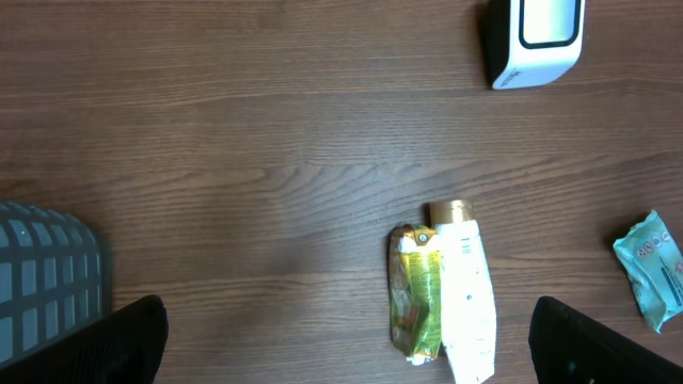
Operator: Looking at this frame, should the TCP go left to align with the grey basket at pixel x=56, y=271?
Robot: Yep.
Operator: How much more must the gripper move forward for its fingers to be level with the grey basket at pixel x=56, y=271 (centimetres)? No need to be exact.
Robot: Estimated 15 cm.
